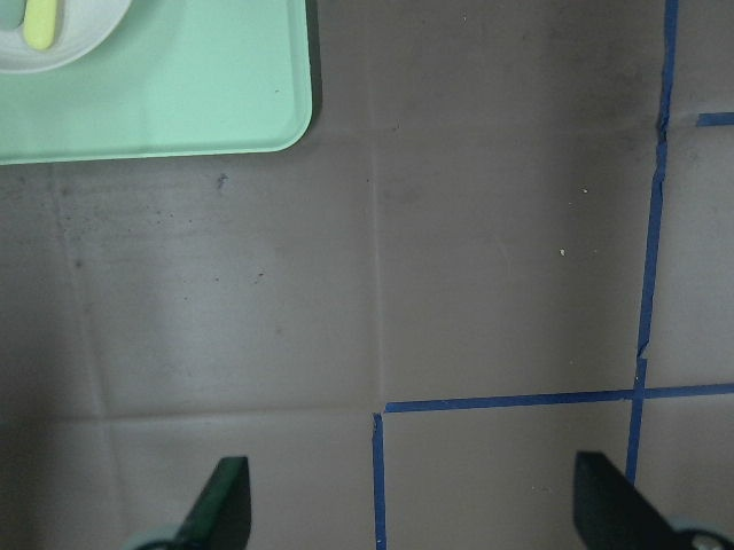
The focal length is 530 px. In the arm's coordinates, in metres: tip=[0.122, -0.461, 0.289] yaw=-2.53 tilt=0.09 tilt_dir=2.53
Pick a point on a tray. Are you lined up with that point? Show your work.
Tray: at (195, 77)
Going straight down, the gripper lands at: (376, 283)
Gap right in the picture ≈ -0.131 m
Gap up in the picture ≈ 0.163 m
Picture right, in the arm's axes = (cos(yaw), sin(yaw)) = (cos(-2.53), sin(-2.53)) = (-0.819, -0.574)
Picture up, in the arm's axes = (-sin(yaw), cos(yaw)) = (0.574, -0.819)
Move = gap right × picture right + gap up × picture up = -0.131 × (-0.819, -0.574) + 0.163 × (0.574, -0.819) = (0.201, -0.058) m
Target = tip + move = (0.122, -0.461) + (0.201, -0.058) = (0.323, -0.519) m
Length of the move = √(0.201² + (-0.058)²) = 0.209 m
Lined up (within 0.02 m)? 0.209 ≥ 0.02, so no
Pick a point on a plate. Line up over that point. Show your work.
Plate: at (87, 22)
Going straight down, the gripper lands at: (376, 283)
Gap right in the picture ≈ -0.206 m
Gap up in the picture ≈ 0.203 m
Picture right, in the arm's axes = (cos(yaw), sin(yaw)) = (cos(-2.53), sin(-2.53)) = (-0.819, -0.574)
Picture up, in the arm's axes = (-sin(yaw), cos(yaw)) = (0.574, -0.819)
Move = gap right × picture right + gap up × picture up = -0.206 × (-0.819, -0.574) + 0.203 × (0.574, -0.819) = (0.285, -0.048) m
Target = tip + move = (0.122, -0.461) + (0.285, -0.048) = (0.407, -0.509) m
Length of the move = √(0.285² + (-0.048)²) = 0.289 m
Lined up already (within 0.02 m)? 0.289 ≥ 0.02, so no
